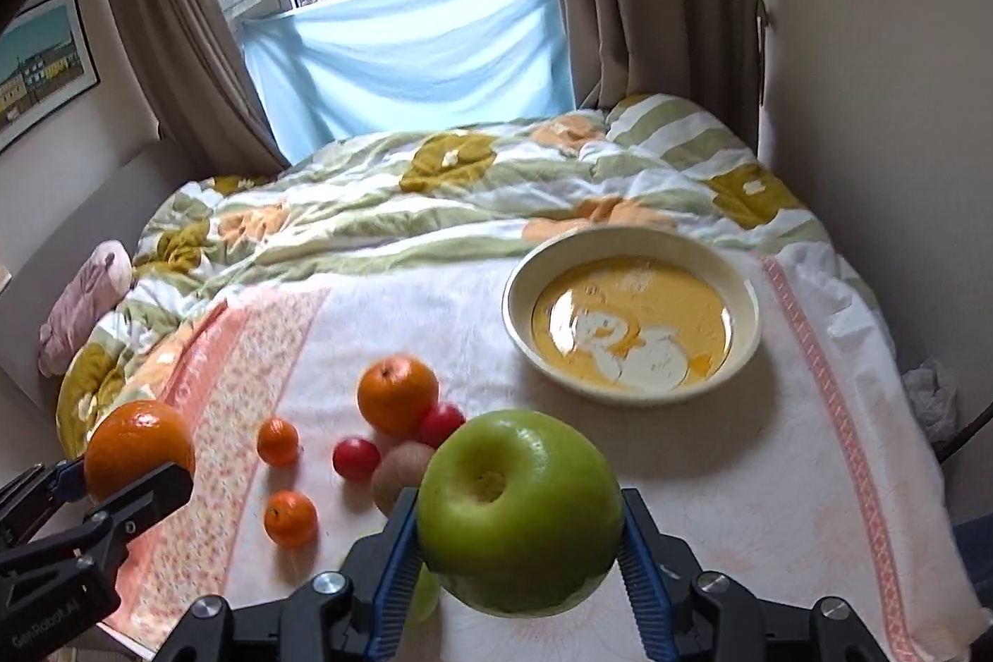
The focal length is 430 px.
For the green apple at (517, 507) versus the bowl at (745, 324) in the camera frame, the vertical direction is down.
To place the green apple at (517, 507) at the bowl at (745, 324), the robot would have to move it horizontally to the right in the image.
toward the green apple at (517, 507), the camera-relative depth direction for the bowl at (745, 324): closer
